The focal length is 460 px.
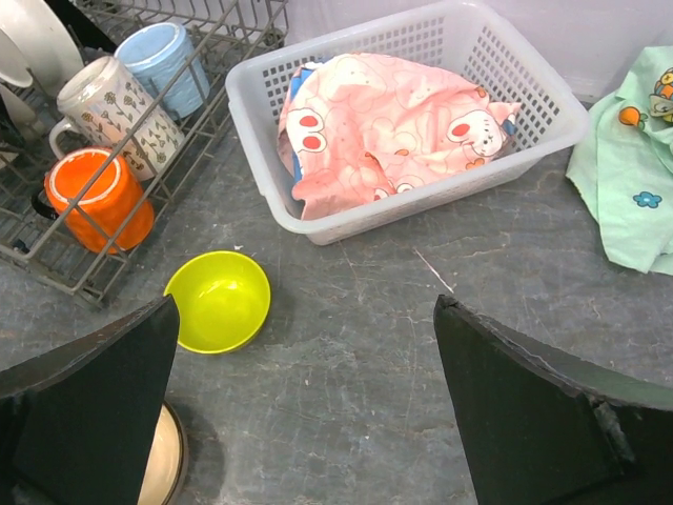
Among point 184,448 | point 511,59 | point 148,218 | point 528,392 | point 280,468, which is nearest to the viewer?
point 528,392

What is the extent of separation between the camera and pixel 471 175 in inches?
17.87

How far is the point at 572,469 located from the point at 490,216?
0.508 m

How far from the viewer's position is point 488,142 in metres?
0.524

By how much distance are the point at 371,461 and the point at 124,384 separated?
37.4 centimetres

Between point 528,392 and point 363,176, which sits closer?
point 528,392

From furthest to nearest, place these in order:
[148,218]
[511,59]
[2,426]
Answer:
[511,59] > [148,218] > [2,426]

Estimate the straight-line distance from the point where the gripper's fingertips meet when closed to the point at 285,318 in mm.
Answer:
359

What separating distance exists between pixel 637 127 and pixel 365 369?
1.504 feet

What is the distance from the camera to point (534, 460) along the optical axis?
86 mm

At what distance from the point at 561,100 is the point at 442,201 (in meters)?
0.162

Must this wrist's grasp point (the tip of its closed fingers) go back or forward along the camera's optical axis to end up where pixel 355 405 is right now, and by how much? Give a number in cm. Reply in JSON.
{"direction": "forward", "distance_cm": 30.5}

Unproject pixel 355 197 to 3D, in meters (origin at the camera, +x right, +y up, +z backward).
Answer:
(0.021, 0.063, -0.521)

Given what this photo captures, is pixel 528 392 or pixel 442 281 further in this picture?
pixel 442 281

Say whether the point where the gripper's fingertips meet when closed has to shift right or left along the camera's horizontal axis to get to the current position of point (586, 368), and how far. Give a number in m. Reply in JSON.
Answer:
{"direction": "right", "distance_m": 0.058}

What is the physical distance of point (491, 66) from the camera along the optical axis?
1.930ft

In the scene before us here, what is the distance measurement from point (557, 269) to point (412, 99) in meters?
0.255

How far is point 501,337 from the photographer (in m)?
0.107

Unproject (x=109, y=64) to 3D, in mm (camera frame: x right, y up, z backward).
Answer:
(-239, 198, -464)

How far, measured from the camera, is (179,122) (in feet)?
1.947

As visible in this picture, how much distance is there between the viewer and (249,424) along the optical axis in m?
0.448

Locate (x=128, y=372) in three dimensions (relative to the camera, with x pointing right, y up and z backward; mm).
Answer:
(-50, -29, -106)

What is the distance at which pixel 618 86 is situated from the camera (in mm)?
645

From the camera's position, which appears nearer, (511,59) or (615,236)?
(615,236)

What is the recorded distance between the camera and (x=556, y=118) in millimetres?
511

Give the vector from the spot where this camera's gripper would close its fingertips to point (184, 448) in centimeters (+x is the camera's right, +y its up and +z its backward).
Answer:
(-12.1, -15.3, -23.5)

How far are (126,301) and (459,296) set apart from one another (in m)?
0.380
